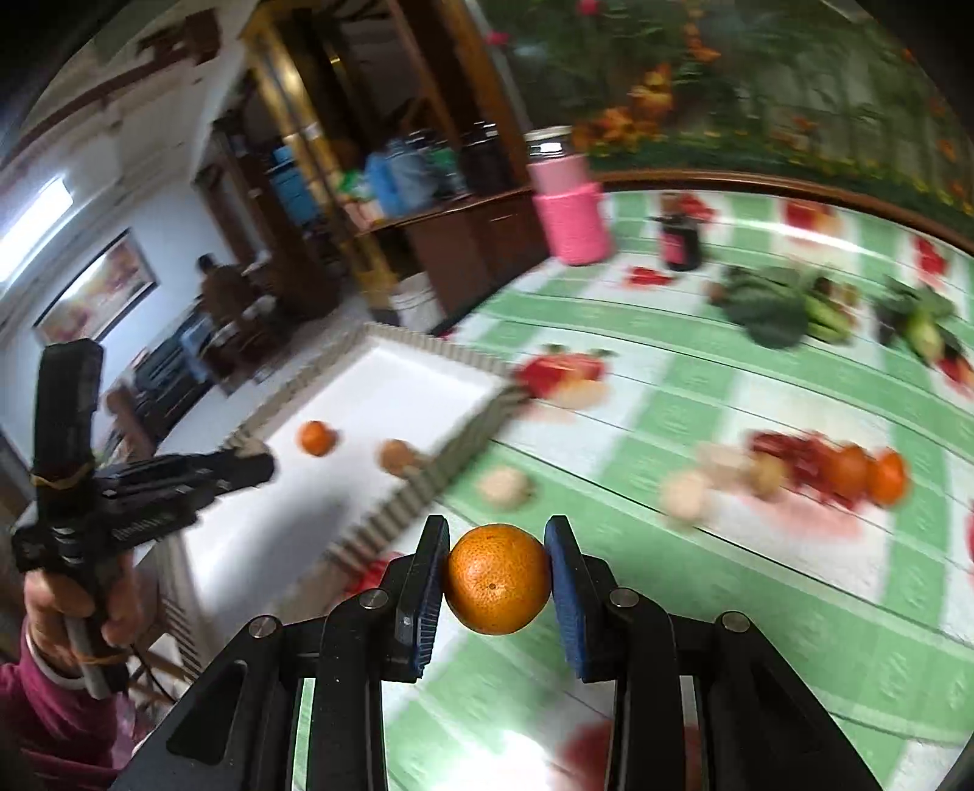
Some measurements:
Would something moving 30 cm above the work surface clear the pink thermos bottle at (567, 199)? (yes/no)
Yes.
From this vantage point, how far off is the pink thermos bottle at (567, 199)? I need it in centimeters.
Around 38.4 cm.
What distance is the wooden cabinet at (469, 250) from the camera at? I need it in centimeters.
Around 142.7 cm.
